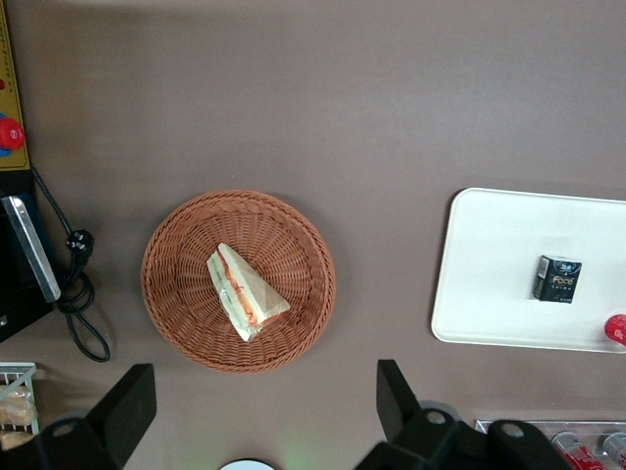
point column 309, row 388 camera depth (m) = 0.680
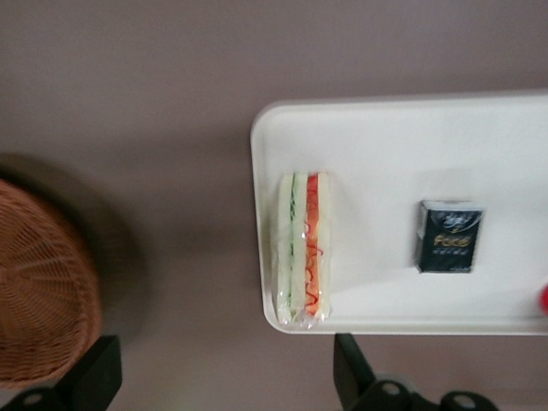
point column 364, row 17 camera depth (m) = 0.329
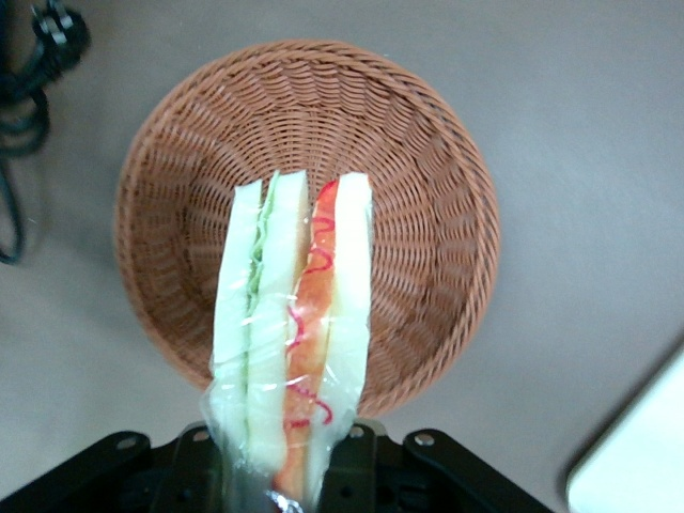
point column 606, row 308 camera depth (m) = 0.356
